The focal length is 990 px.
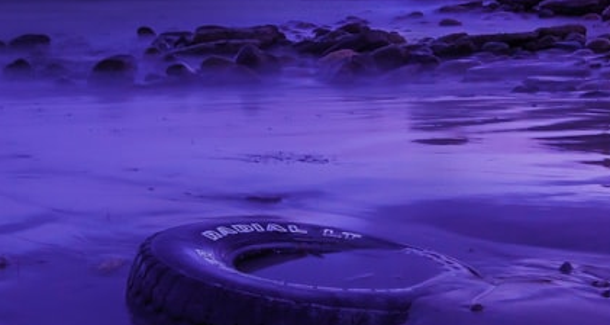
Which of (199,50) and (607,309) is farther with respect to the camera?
(199,50)

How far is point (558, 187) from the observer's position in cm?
385

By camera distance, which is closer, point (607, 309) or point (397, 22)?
point (607, 309)

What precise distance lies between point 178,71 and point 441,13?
1611cm

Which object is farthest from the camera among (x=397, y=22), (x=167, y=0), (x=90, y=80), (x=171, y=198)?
(x=167, y=0)

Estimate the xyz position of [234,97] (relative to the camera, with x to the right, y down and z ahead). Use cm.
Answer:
(-56, -51, 779)

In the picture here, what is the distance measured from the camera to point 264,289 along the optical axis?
2.28 metres

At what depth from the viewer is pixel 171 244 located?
2633 millimetres

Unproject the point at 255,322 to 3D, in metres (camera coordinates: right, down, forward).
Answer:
(-0.11, 0.35, 2.23)

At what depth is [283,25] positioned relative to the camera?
19049mm

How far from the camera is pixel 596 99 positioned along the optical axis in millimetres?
7160

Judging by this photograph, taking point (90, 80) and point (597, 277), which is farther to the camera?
point (90, 80)

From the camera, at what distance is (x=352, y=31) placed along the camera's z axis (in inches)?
512

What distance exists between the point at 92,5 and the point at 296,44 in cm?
2190

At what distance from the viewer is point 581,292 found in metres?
2.54

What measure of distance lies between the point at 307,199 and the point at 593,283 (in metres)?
1.41

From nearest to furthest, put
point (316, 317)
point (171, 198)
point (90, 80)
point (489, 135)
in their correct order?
point (316, 317)
point (171, 198)
point (489, 135)
point (90, 80)

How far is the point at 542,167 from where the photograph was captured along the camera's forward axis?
4.32 m

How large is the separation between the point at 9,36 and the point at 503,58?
9.98m

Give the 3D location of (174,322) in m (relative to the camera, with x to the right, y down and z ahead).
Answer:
(-0.30, 0.37, 2.31)

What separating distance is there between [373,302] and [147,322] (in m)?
0.54

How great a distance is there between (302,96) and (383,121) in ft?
5.72

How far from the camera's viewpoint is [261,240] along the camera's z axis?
289cm
